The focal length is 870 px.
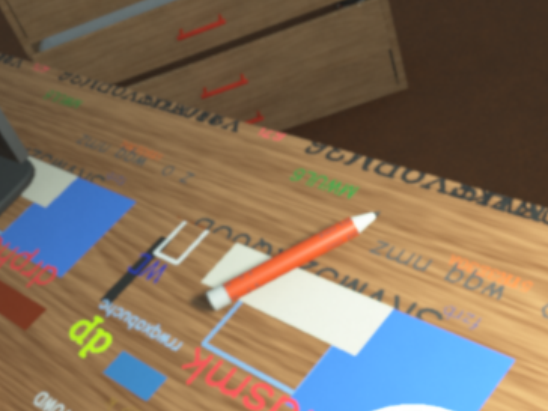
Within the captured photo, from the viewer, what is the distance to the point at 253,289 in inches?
22.69

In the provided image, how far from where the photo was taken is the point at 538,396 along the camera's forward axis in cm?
47.4

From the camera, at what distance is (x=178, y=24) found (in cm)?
193.5

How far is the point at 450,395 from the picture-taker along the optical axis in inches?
19.20
